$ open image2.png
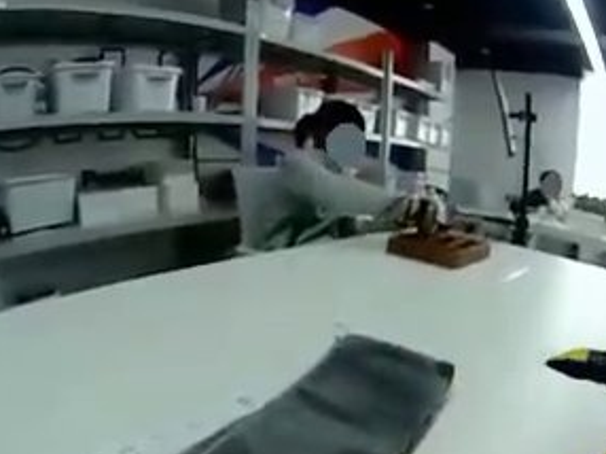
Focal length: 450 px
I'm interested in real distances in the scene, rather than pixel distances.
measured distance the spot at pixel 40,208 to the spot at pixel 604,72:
5.91 metres
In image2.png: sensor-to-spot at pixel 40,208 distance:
1.97 metres
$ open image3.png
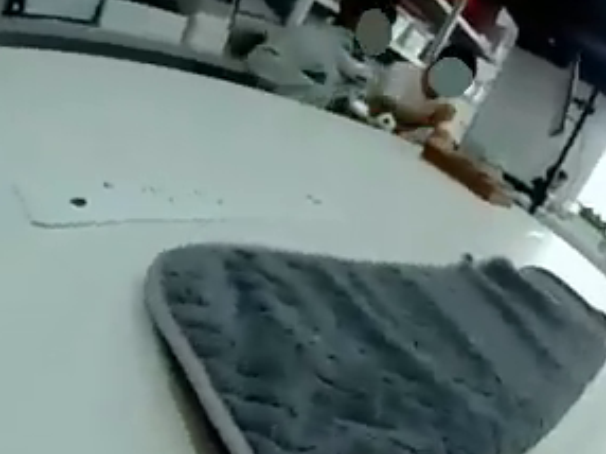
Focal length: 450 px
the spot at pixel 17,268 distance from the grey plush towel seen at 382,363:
0.16 metres
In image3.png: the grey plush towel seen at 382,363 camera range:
0.18 metres
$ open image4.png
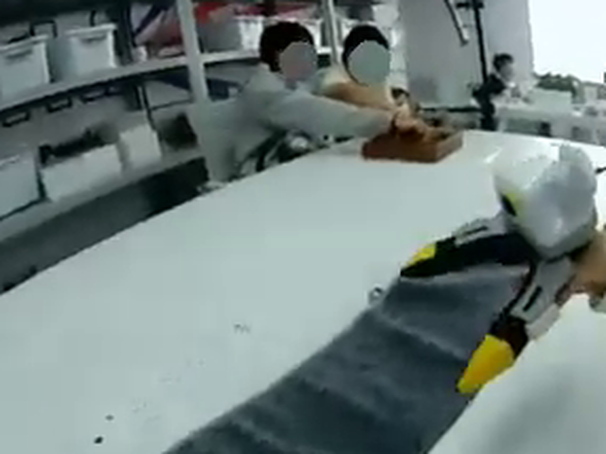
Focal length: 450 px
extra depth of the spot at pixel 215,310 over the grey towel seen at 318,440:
0.25 metres
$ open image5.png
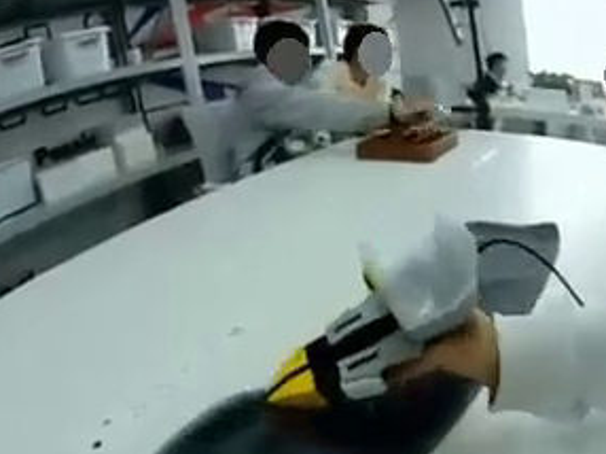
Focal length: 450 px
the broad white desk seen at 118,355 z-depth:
0.52 metres
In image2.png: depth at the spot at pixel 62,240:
1.92 metres
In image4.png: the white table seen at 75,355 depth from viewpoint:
0.53 metres
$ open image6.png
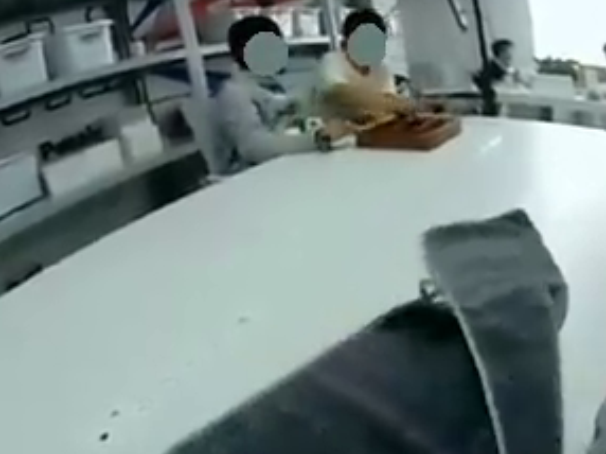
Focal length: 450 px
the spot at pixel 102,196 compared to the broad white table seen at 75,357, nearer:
the broad white table seen at 75,357
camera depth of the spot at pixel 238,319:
0.55 metres
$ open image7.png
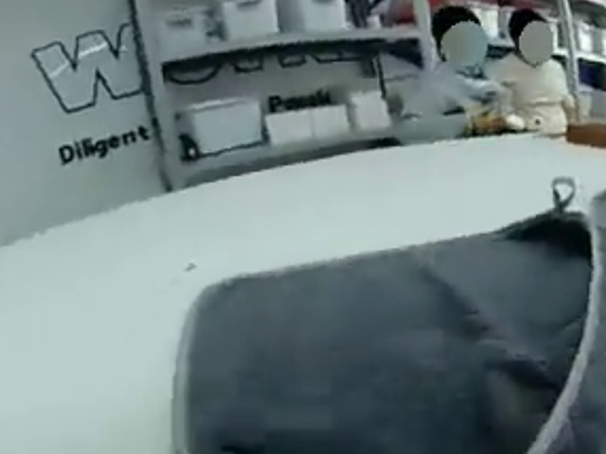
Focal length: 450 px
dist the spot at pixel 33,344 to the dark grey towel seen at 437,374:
0.33 metres
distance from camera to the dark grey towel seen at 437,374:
0.21 metres
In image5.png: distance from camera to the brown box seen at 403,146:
1.33 metres
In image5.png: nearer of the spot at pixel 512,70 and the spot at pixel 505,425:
the spot at pixel 505,425
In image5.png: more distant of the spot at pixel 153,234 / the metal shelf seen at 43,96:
the metal shelf seen at 43,96
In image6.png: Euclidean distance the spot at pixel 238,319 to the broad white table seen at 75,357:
0.23 metres
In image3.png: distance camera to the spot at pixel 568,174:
5.31 metres
